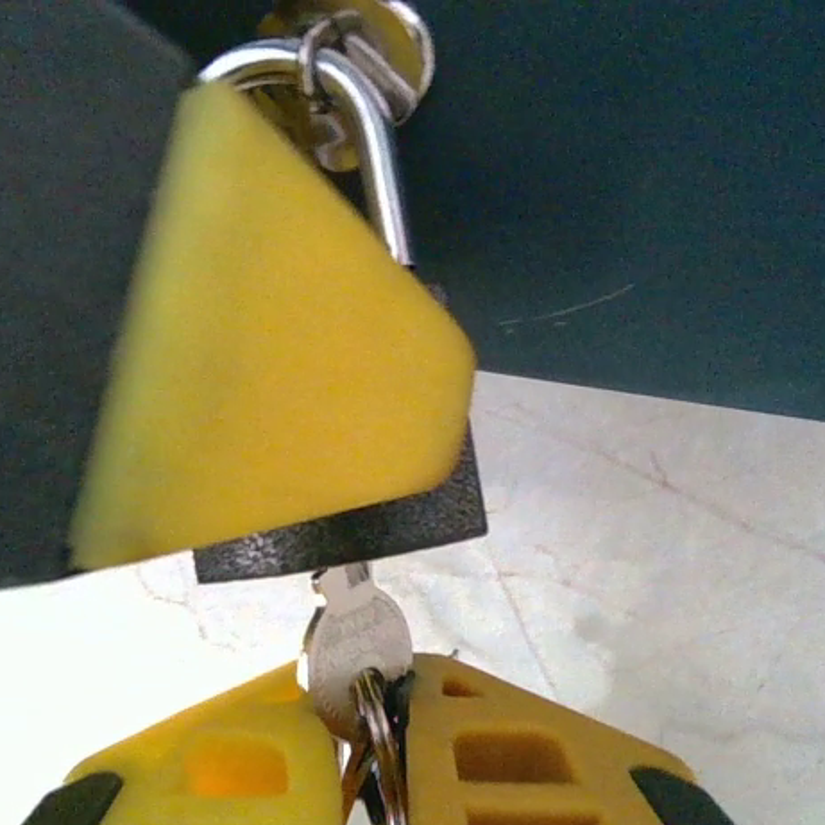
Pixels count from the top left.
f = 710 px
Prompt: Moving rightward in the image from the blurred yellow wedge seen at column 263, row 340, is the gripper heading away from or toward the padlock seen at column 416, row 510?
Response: toward

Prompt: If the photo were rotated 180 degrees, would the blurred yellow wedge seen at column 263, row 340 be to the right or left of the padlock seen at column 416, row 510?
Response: right

